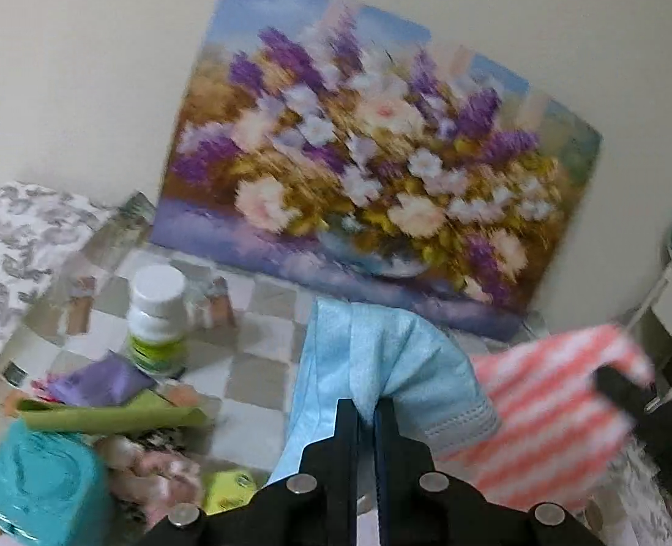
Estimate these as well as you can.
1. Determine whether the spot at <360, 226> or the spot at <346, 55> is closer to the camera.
The spot at <346, 55>.
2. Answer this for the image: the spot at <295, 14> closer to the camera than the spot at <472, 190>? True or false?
True.
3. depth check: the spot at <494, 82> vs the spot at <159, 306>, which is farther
The spot at <494, 82>.
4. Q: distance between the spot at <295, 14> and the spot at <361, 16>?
Roughly 8.4 centimetres.
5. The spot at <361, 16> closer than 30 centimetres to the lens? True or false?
False.
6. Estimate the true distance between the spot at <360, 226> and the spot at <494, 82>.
Roughly 28.3 centimetres.
